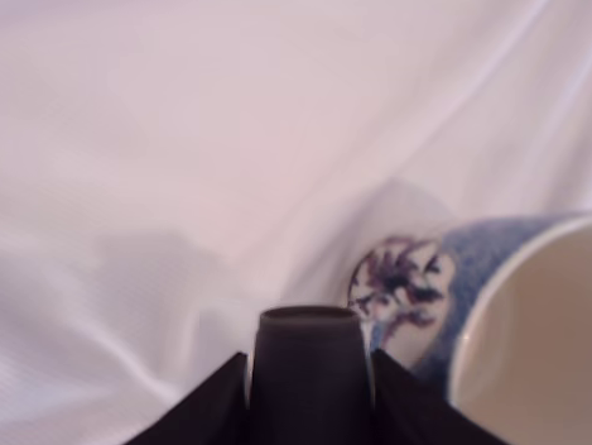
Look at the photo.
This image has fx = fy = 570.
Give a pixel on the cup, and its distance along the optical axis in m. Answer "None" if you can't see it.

(558, 339), 0.203 m

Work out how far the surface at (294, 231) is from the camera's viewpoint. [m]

0.200 m

